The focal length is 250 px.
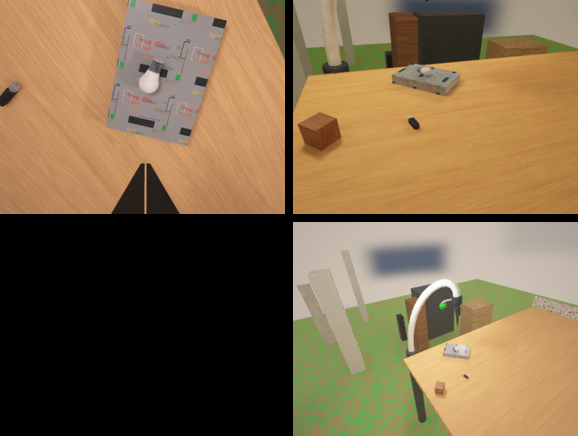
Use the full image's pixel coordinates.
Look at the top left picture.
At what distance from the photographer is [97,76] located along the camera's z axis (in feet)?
1.308

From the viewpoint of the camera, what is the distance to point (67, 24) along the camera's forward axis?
1.226ft

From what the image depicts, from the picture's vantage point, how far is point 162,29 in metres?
0.338

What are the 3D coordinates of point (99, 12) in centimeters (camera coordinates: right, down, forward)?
(-6.2, -13.5, 36.4)

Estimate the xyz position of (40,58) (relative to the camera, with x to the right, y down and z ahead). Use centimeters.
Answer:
(-15.9, -7.5, 39.6)

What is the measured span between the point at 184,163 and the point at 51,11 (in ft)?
1.062

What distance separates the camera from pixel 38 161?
18.33 inches

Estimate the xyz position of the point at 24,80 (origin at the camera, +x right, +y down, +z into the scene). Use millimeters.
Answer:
(-191, -44, 410)

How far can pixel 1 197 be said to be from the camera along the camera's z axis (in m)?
0.504

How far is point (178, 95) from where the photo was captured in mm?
369

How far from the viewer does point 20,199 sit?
50.2 centimetres

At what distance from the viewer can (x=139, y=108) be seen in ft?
1.250

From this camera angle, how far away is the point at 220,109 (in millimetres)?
403

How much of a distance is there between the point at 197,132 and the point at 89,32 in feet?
0.766
